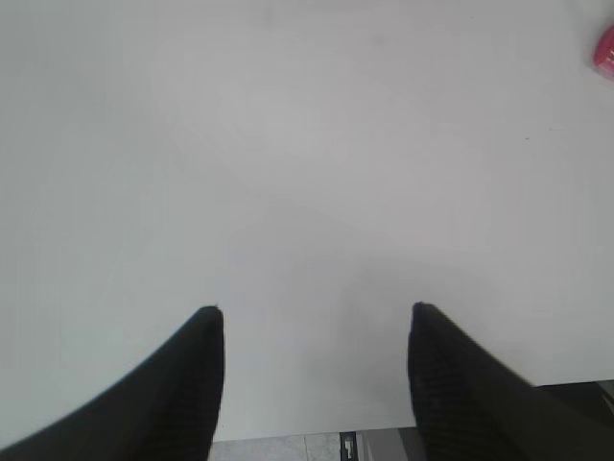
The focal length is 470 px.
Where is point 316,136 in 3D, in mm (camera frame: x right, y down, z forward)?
(6, -57, 343)

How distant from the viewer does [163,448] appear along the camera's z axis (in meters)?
0.076

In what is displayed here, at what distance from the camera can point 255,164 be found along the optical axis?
347 millimetres

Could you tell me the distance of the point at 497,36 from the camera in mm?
331

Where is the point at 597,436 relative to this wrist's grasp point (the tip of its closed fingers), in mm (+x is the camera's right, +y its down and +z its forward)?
(38, -1, -55)

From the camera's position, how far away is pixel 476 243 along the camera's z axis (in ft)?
1.135

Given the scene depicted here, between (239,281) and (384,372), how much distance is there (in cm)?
13.0

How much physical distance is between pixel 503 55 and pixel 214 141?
21.3cm

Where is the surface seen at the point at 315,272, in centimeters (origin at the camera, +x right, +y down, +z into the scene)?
(0.6, 4.3, 35.4)

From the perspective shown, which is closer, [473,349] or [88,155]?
[473,349]

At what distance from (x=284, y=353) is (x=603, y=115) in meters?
0.287

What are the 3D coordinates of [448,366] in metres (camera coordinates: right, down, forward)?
(0.027, 0.029, 0.090)

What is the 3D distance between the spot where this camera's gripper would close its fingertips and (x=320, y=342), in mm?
248

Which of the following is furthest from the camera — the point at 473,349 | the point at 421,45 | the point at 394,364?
the point at 394,364

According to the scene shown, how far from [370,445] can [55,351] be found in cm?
59.5

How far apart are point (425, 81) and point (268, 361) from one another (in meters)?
0.238

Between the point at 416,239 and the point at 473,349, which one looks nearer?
the point at 473,349

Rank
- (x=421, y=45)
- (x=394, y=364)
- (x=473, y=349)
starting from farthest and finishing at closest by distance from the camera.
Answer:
(x=394, y=364) > (x=421, y=45) > (x=473, y=349)

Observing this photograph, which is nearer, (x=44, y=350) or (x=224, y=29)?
(x=224, y=29)

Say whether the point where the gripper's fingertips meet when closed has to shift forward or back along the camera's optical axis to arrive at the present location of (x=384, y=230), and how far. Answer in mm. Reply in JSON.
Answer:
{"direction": "forward", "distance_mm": 227}

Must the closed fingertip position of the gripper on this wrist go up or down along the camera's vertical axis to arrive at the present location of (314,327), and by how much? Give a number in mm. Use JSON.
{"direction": "down", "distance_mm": 54}

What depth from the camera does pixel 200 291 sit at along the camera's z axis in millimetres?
359

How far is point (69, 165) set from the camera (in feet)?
1.158

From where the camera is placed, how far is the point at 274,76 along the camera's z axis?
1.114 feet

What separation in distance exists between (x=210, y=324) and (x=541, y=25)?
1.076 ft

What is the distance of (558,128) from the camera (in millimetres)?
335

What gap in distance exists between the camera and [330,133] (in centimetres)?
34.2
